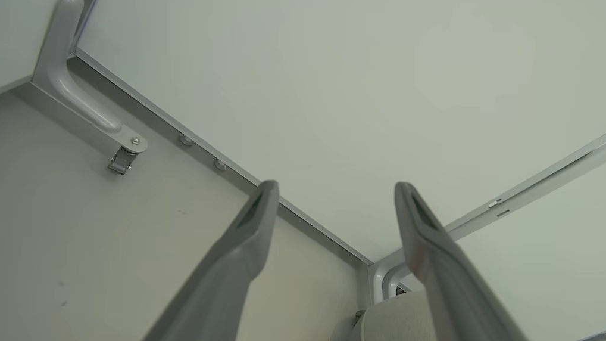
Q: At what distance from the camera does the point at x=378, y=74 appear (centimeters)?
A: 61.0 centimeters.
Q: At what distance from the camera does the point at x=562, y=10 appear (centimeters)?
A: 48.1 centimeters.
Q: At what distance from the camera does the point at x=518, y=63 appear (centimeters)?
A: 55.1 centimeters.
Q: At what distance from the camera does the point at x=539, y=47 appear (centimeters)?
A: 52.5 centimeters.
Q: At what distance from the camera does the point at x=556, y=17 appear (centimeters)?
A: 48.9 centimeters.
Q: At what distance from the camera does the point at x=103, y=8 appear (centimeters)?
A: 60.9 centimeters.
